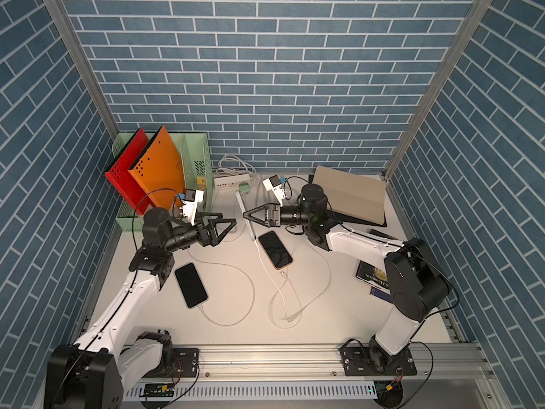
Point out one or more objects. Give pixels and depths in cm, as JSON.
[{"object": "phone in green case", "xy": [191, 287], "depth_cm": 87.1}, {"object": "red file folder", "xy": [118, 175], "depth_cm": 84.3}]
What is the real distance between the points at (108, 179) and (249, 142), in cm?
56.4
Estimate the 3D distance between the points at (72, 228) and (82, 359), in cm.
55.5
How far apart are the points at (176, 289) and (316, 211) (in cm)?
54.8
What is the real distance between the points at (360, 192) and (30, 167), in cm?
116.4
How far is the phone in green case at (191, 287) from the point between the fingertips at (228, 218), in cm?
30.3
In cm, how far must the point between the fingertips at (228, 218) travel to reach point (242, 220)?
3.9
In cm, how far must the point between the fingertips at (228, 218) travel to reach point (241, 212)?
4.0
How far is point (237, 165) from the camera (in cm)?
125.0
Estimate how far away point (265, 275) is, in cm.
75.7
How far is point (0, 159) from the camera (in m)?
0.59
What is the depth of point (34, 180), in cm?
69.0
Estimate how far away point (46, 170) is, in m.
0.73
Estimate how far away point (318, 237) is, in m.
0.69
